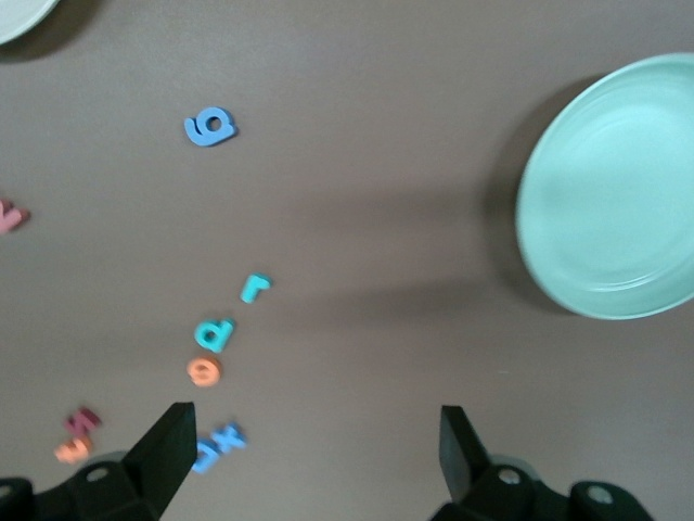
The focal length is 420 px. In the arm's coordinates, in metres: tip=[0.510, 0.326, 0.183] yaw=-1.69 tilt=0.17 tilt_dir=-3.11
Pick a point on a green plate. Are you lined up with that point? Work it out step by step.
Green plate: pixel (605, 211)
Spot straight below the gripper: (328, 268)
Error right in the image ≈ 0.225 m
Error up in the image ≈ 0.047 m
Image right, in the arm's axes = (cos(yaw), sin(yaw)) = (cos(-1.69), sin(-1.69)) = (-0.119, -0.993)
Image up, in the arm's axes = (-sin(yaw), cos(yaw)) = (0.993, -0.119)
Move = error right × image right + error up × image up = 0.225 × (-0.119, -0.993) + 0.047 × (0.993, -0.119) = (0.020, -0.229) m
Target = tip + move = (0.510, 0.326) + (0.020, -0.229) = (0.530, 0.097) m
Length of the move = √(0.020² + (-0.229)²) = 0.230 m
Lined up (within 0.02 m)? 0.230 ≥ 0.02, so no
